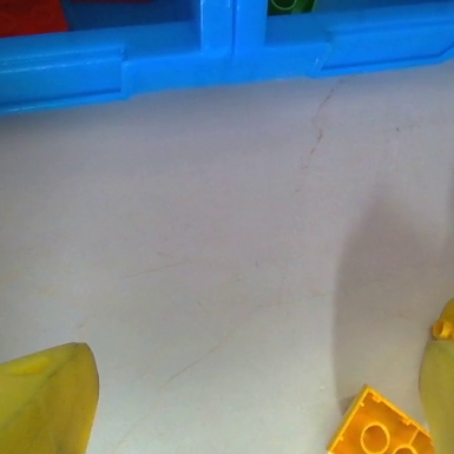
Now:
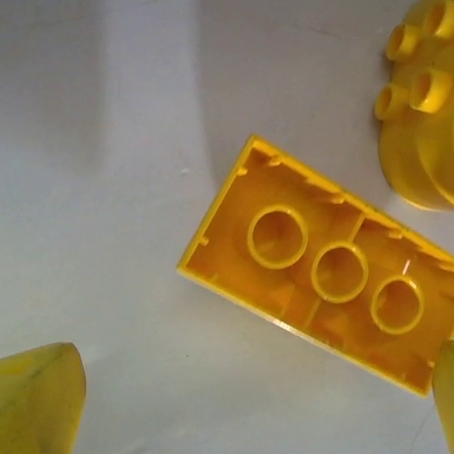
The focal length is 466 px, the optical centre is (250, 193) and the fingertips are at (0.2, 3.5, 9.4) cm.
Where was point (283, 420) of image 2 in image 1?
out of view
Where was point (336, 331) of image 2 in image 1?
out of view
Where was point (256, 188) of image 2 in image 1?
[366, 412]
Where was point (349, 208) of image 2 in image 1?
[411, 426]
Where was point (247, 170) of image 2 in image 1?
[364, 403]
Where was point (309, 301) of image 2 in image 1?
out of view
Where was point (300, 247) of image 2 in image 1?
[385, 445]
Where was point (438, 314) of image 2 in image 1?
out of view
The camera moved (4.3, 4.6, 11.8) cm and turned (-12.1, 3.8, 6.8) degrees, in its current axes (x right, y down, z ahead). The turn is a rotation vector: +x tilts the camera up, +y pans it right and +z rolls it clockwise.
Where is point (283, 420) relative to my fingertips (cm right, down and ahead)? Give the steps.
Match in image 1: out of view, so can't triangulate
Estimated depth ≈ 12.2 cm
Right of the camera = (x - centre x) * depth / focal length = (283 - 250) * 12.2 / 466 = 0.9 cm
Down from the camera = (y - centre y) * depth / focal length = (420 - 193) * 12.2 / 466 = 5.9 cm
Offset = (right, down, depth) - fingertips = (0.9, 5.9, 12.2) - (0.2, 3.5, 9.4) = (0.7, 2.4, 2.8) cm
Between the fingers? no
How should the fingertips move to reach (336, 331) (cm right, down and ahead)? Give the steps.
Match in image 1: out of view, so can't triangulate
Estimated depth ≈ 10.4 cm
Right of the camera = (x - centre x) * depth / focal length = (336 - 250) * 10.4 / 466 = 1.9 cm
Down from the camera = (y - centre y) * depth / focal length = (331 - 193) * 10.4 / 466 = 3.1 cm
Offset = (right, down, depth) - fingertips = (1.9, 3.1, 10.4) - (0.2, 3.5, 9.4) = (1.7, -0.4, 1.0) cm
Between the fingers? maybe
